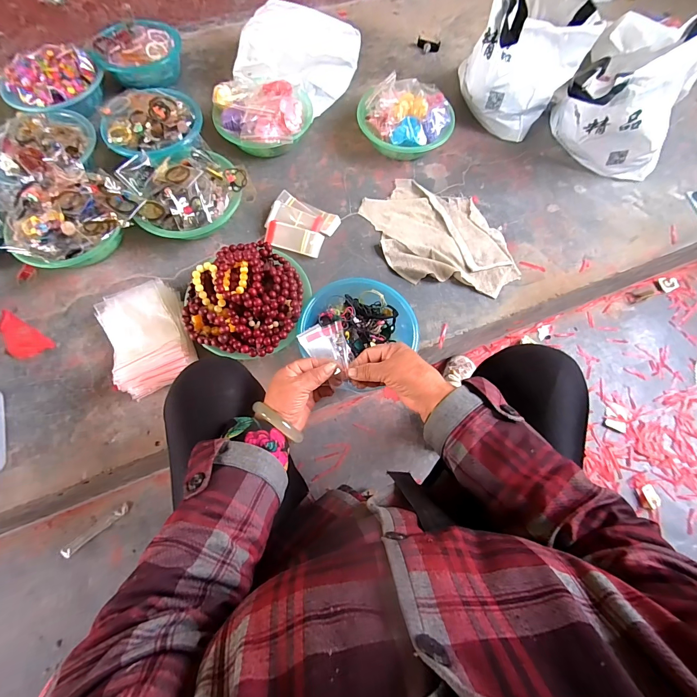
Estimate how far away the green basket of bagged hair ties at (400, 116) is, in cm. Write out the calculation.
Edge pixels: (384, 78), (437, 148)
True span ≈ 22.2 cm
Apparent span = √((437 − 384)² + (148 − 78)²) = 88 px
Focal length ≈ 340 px
Depth = focal length × true span / apparent span = 340 × 22.2 / 88 = 85.8 cm
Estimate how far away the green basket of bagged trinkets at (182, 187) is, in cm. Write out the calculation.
Edge pixels: (211, 150), (167, 238)
True span ≈ 22.0 cm
Apparent span = √((211 − 167)² + (238 − 150)²) = 98 px
Depth = focal length × true span / apparent span = 340 × 22.0 / 98 = 76.3 cm
